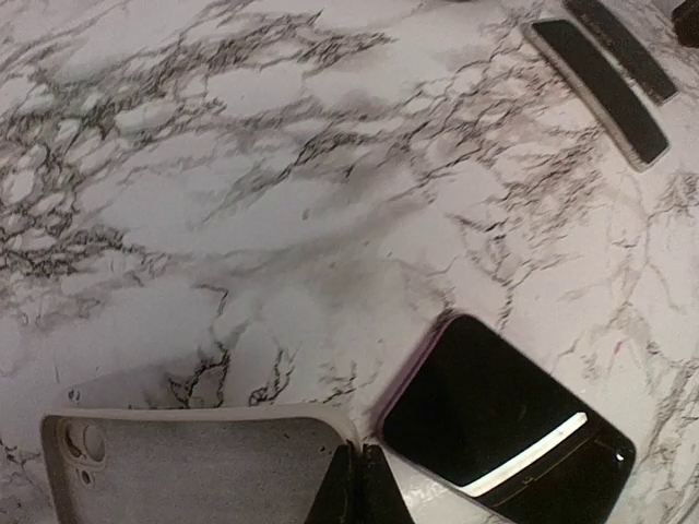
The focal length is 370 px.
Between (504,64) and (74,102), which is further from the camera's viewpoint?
(504,64)

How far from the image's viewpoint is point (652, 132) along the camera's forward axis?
0.221 meters

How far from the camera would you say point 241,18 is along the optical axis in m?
0.204

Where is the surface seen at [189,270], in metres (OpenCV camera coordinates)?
(-0.076, 0.000, 0.156)

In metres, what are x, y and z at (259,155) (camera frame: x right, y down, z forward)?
(-0.049, -0.057, 0.176)

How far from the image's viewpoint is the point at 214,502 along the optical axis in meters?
0.113

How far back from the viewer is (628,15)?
1.015 ft

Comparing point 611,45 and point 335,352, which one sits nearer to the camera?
point 335,352

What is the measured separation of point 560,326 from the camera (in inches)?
6.82

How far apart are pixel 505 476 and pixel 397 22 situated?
0.282 metres

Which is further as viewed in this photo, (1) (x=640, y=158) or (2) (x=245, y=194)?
(1) (x=640, y=158)

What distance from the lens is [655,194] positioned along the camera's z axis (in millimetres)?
215

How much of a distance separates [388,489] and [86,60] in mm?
297

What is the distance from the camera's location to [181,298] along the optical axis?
0.499ft

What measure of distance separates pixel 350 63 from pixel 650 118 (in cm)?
25.6

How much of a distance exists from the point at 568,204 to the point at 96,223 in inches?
10.38

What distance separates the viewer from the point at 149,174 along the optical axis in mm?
166
